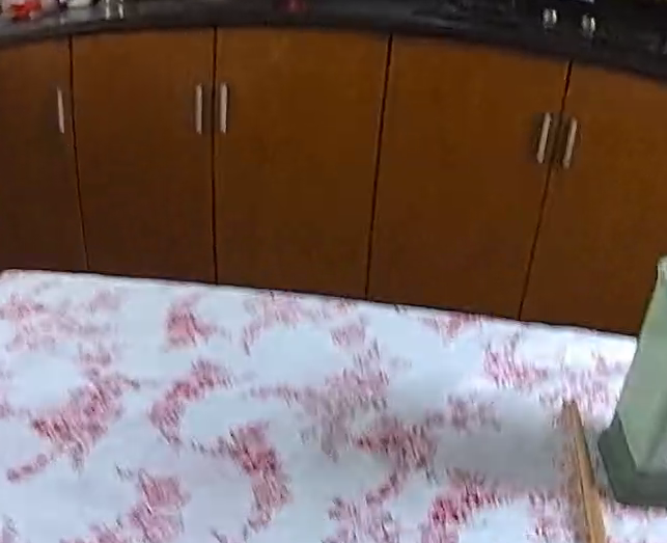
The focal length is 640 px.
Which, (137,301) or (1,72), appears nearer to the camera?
(137,301)

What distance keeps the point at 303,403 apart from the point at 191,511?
8.7 cm

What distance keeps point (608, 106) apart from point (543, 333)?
41.08 inches

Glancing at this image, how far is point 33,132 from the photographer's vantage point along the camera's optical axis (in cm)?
147.7

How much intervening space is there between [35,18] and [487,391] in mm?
1796

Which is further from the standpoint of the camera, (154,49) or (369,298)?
(369,298)

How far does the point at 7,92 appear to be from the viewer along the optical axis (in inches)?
56.71

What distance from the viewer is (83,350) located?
35.6 cm

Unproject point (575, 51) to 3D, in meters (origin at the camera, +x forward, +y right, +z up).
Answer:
(1.210, 0.472, 0.476)

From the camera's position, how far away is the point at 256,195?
4.826 feet

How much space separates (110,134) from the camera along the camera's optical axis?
1454mm

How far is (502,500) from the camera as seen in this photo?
261 mm

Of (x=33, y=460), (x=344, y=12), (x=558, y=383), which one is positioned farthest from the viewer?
(x=344, y=12)

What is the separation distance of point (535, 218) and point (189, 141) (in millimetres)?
799

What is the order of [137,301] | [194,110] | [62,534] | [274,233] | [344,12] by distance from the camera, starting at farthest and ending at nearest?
[274,233]
[194,110]
[344,12]
[137,301]
[62,534]

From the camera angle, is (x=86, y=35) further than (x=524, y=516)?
Yes

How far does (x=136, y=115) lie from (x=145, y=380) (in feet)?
4.022

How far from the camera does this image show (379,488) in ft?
0.879

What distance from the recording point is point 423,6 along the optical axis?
144.3 cm

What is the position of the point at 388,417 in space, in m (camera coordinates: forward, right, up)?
(0.311, 0.027, -0.072)

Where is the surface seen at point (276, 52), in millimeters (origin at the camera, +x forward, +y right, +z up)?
(1319, -132, 472)

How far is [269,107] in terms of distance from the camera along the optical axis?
1373 millimetres

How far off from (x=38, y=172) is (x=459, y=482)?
154.2 cm
